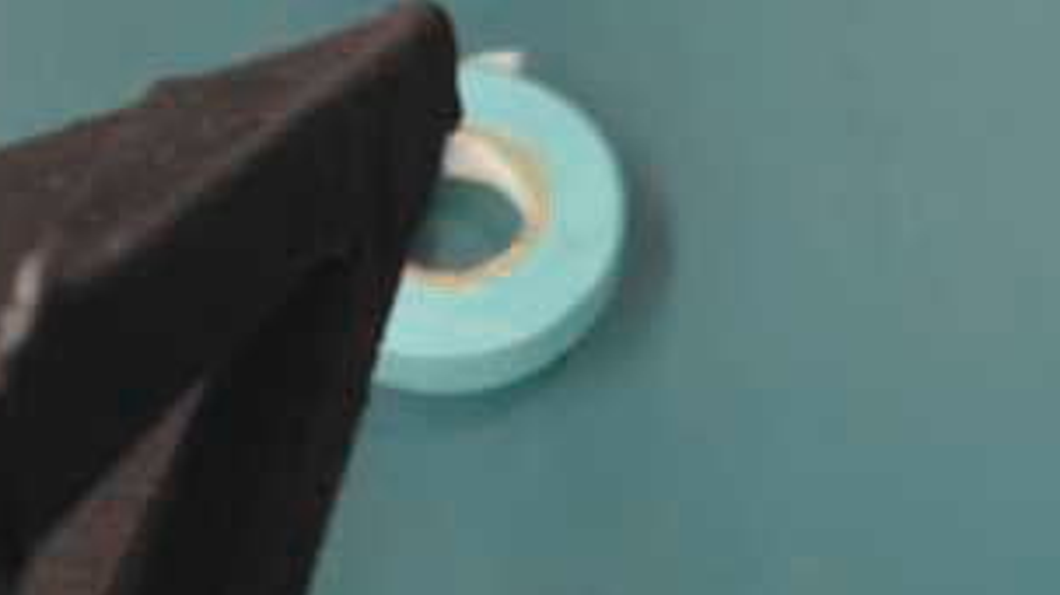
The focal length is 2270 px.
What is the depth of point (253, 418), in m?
0.127
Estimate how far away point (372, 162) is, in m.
0.136
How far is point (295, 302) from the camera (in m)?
0.130
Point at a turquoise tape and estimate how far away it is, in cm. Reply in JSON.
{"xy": [484, 327], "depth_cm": 34.1}
